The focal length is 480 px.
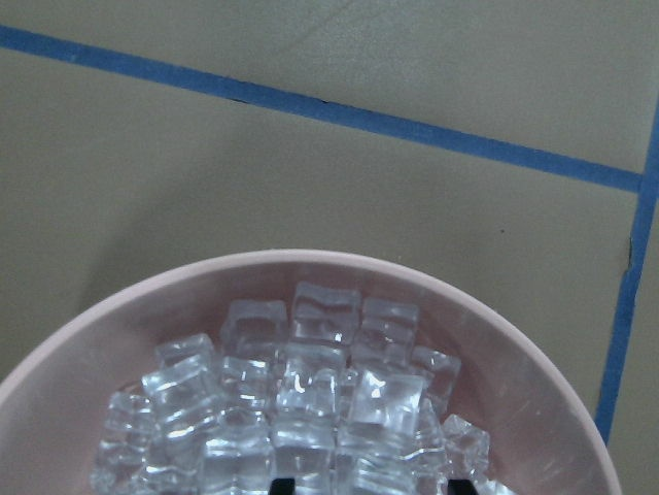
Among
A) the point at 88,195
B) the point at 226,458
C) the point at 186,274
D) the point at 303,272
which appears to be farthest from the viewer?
the point at 88,195

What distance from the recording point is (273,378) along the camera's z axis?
179mm

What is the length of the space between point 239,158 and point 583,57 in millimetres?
181

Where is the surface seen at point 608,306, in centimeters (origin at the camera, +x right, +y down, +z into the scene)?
(14.2, 3.1, 24.3)

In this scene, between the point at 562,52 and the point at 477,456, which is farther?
the point at 562,52

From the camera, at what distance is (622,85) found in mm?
243

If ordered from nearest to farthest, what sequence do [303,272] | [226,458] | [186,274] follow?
1. [186,274]
2. [303,272]
3. [226,458]

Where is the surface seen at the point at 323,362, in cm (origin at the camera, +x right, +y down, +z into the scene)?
(-0.3, 4.3, 17.6)

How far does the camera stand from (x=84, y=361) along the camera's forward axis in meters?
0.15

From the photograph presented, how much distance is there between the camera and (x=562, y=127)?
0.790ft

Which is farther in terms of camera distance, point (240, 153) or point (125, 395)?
point (240, 153)

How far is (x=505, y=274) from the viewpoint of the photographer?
23.8 centimetres

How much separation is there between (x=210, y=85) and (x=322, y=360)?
0.458 ft

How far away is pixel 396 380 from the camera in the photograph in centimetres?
17.5

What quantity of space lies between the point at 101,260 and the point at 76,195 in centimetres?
3.2

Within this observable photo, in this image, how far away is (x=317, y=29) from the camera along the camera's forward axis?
0.23 meters

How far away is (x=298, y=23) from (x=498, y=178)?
0.12m

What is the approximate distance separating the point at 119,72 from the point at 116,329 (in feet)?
0.44

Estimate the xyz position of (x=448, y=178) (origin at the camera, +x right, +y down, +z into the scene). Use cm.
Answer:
(5.8, -3.3, 23.6)

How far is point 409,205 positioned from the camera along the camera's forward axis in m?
0.23

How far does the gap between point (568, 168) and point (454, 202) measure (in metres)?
0.06

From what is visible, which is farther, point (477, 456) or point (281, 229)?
point (281, 229)

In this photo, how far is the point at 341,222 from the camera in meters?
0.23
